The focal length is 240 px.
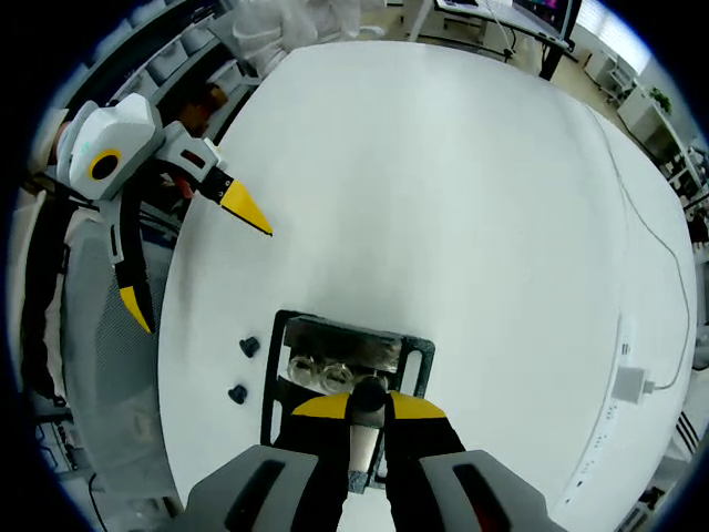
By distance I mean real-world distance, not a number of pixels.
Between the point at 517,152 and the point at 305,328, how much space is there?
289mm

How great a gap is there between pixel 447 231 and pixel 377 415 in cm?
15.7

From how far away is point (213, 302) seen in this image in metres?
0.207

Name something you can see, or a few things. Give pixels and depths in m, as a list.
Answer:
- small dark rubber stopper (371, 389): 0.119 m

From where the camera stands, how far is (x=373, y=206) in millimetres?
205

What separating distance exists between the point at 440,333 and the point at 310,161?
0.692 ft

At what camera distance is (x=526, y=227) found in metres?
0.187

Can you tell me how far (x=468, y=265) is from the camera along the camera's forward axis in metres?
0.188

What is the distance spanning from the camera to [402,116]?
0.731 ft

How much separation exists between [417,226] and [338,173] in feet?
0.311

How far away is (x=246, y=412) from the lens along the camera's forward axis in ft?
0.602

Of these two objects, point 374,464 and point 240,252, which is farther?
point 240,252

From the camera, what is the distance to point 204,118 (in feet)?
3.391

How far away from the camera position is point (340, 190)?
0.212m

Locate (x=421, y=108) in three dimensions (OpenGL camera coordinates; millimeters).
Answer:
(69, 210, -224)

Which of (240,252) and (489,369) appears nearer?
(489,369)

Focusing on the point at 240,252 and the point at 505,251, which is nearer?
the point at 505,251

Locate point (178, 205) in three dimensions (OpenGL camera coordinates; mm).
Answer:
(-1071, 435, -994)
